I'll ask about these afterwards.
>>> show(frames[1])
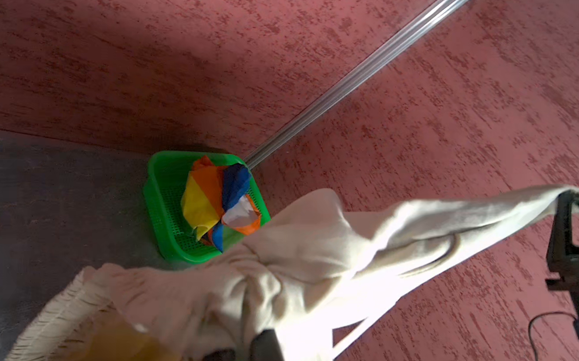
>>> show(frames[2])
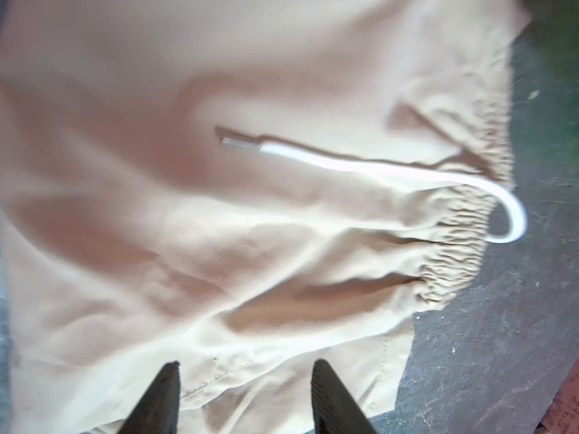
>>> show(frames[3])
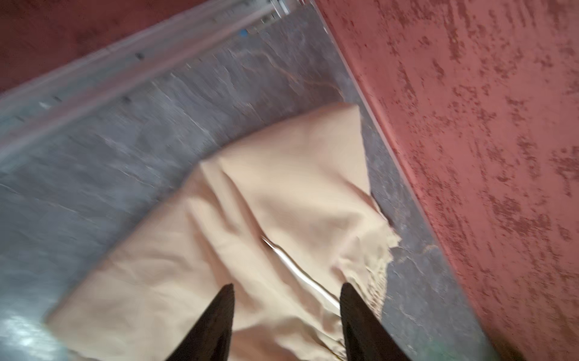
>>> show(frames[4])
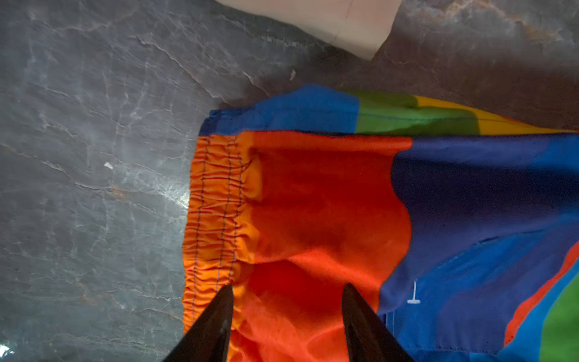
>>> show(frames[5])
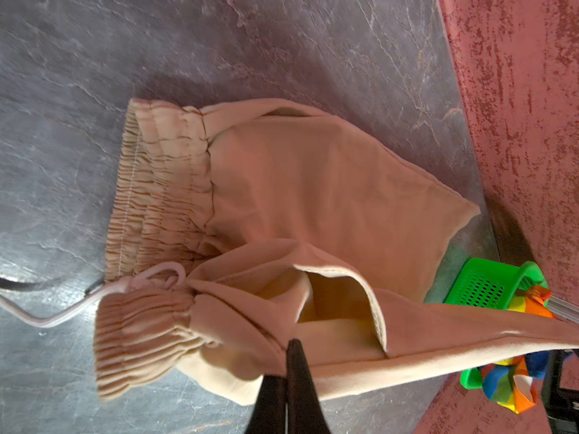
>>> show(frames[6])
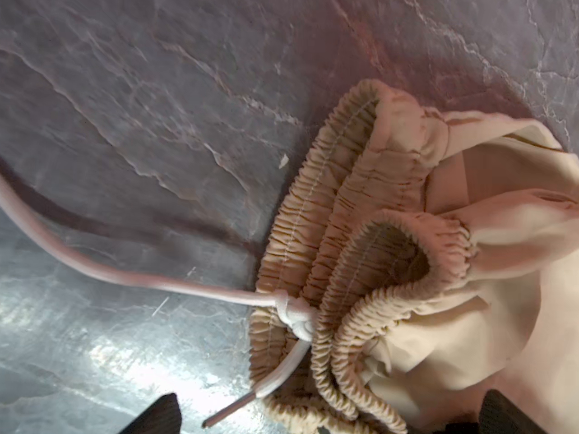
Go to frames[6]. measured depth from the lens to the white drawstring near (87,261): 12.3 cm
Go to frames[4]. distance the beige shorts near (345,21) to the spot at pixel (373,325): 12.4 cm
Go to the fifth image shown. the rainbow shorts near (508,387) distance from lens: 51.1 cm
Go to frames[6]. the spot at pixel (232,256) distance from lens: 13.9 cm
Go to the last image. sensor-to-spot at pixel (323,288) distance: 12.6 cm
